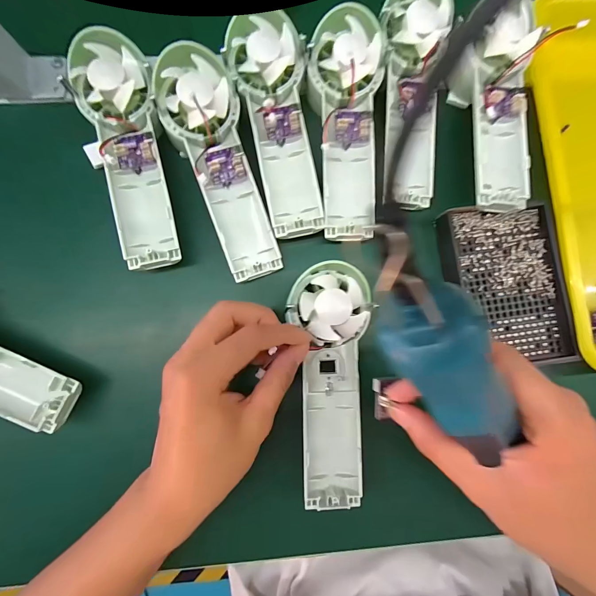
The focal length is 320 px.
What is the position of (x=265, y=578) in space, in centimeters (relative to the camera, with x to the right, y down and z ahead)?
(-3.4, 29.7, 33.5)

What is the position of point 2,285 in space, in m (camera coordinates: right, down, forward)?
(-0.299, -0.013, 0.321)

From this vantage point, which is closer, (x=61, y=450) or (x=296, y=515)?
(x=296, y=515)

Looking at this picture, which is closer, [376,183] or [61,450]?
[376,183]

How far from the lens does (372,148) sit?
0.864 feet

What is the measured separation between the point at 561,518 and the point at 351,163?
0.267 metres

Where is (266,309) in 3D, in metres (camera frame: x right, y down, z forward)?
(-0.022, 0.008, 0.228)

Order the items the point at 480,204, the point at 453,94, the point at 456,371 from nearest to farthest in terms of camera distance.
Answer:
1. the point at 456,371
2. the point at 480,204
3. the point at 453,94

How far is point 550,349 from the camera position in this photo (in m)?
0.269

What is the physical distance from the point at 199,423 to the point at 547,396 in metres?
0.178

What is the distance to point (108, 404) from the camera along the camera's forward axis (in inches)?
20.58

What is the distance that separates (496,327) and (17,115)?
23.33 inches

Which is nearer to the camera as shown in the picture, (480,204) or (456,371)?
(456,371)

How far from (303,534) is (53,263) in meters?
0.429

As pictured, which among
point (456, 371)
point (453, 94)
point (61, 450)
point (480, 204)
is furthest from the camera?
point (61, 450)

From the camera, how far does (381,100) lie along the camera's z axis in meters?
0.267

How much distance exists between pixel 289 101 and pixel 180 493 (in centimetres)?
29.4

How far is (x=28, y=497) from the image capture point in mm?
403

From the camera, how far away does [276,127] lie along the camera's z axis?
25.9 cm

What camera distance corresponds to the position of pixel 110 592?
0.189 metres

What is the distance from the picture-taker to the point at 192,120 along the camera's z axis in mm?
244

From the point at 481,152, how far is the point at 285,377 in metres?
0.234

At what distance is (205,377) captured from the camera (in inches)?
6.84
